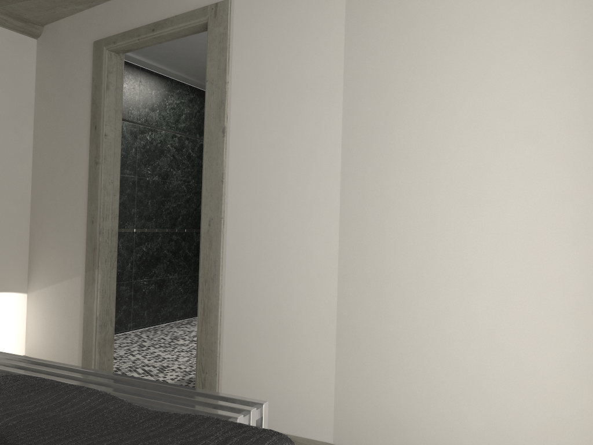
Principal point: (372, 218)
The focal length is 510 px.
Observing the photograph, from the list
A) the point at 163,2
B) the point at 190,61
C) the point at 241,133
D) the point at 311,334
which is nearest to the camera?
the point at 311,334

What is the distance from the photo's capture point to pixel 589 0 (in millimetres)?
2078

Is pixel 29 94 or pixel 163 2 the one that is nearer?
pixel 163 2

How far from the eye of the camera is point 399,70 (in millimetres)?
2554

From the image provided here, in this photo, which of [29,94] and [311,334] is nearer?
[311,334]

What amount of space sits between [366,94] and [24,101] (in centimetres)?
332

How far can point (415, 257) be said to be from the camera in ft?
8.12

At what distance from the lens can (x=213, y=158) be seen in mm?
3067

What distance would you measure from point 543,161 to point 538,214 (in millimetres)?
223

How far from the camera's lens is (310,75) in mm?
2818

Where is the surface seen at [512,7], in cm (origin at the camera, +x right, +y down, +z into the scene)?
(62, -94, 225)

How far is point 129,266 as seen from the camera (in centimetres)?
527

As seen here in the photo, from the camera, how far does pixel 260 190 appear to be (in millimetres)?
2927

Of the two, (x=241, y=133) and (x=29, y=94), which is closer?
(x=241, y=133)

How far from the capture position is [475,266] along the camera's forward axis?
2307mm

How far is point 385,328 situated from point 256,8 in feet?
6.49

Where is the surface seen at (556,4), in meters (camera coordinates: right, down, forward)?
(0.78, -0.91, 2.15)

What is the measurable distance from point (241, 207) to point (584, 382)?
2009 millimetres

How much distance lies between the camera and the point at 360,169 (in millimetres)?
2663

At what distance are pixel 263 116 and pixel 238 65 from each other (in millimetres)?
365

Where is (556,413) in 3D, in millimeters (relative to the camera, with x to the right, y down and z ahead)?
(763, 808, 2101)

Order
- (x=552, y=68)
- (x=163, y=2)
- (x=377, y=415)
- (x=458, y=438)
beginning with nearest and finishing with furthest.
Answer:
(x=552, y=68), (x=458, y=438), (x=377, y=415), (x=163, y=2)

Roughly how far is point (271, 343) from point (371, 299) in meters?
0.69
